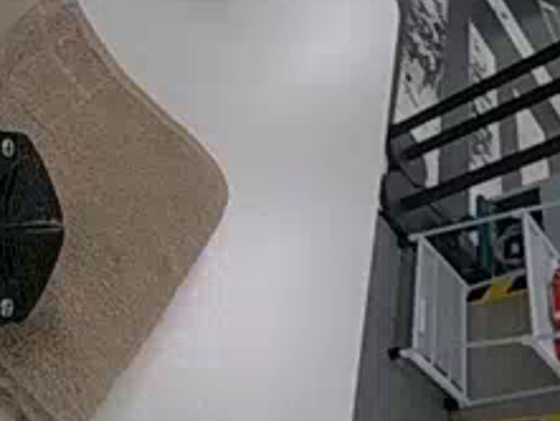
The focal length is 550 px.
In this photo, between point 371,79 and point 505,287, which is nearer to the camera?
point 371,79

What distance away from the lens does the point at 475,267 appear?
8.477 ft

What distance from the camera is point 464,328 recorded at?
7.522 ft

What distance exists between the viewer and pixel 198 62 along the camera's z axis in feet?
1.353

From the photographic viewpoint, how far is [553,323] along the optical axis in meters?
1.835

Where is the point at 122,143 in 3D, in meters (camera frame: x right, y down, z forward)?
(-0.083, -0.035, 0.286)

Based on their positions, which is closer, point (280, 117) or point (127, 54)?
point (127, 54)

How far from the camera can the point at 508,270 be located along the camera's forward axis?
2.442m

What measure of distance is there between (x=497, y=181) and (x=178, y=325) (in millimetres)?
3115

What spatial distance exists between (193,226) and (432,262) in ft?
6.766

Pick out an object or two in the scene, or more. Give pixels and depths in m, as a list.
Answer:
- towel [133, 188]: 0.284 m

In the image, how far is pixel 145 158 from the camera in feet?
0.973

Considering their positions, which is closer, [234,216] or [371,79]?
[234,216]

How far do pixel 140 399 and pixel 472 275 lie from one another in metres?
2.476

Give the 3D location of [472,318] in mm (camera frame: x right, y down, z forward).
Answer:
(803, 453, 2345)

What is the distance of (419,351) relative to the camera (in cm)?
196.2

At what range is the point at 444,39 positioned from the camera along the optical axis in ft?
11.801

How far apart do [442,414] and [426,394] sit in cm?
11.3
